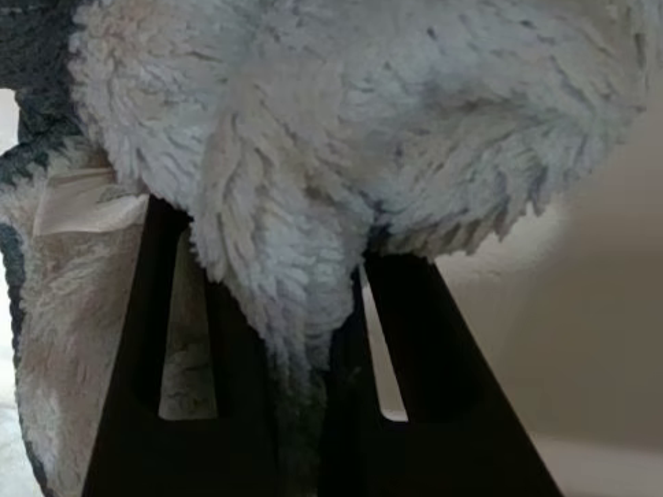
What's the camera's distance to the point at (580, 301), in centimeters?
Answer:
33.7 centimeters
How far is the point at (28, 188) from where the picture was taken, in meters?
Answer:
0.119 meters
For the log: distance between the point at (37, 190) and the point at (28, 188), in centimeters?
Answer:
0.2 centimeters
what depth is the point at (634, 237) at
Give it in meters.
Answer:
0.338 meters
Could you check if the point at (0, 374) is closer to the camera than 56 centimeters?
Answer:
yes
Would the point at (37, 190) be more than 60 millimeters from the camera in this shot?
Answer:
yes
